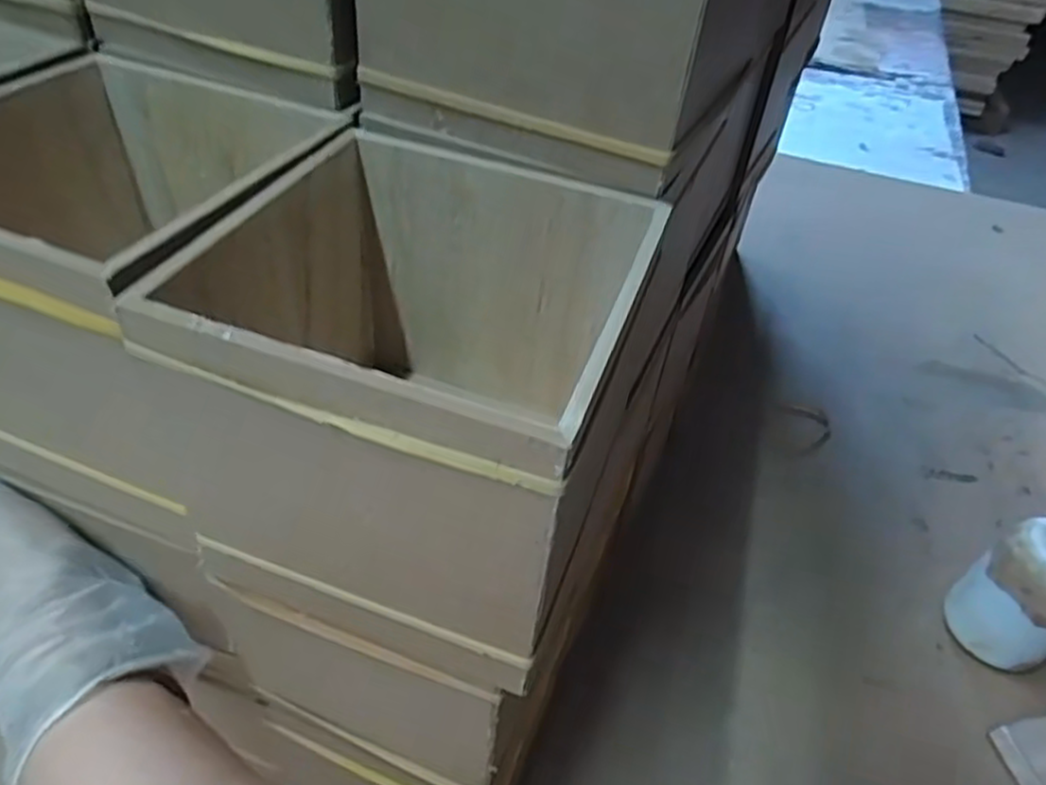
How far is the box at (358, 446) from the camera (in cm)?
22.7
